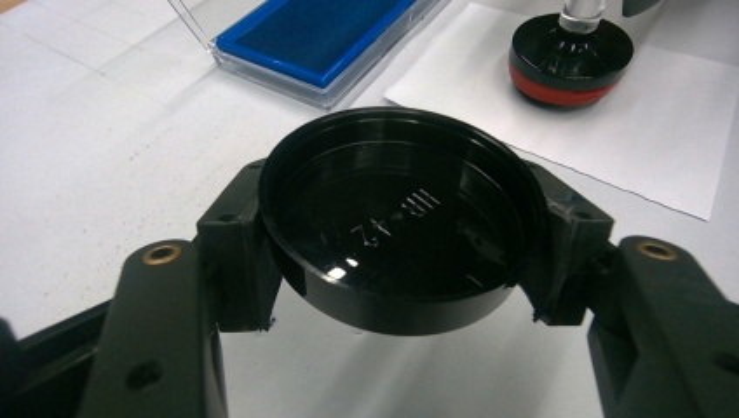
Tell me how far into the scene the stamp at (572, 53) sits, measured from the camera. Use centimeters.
16.8 cm
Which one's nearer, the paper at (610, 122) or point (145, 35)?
The paper at (610, 122)
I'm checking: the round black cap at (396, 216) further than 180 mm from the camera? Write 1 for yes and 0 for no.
0
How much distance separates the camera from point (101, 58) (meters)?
0.252 m
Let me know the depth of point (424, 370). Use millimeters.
126 mm
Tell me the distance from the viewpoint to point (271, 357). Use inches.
5.2 in
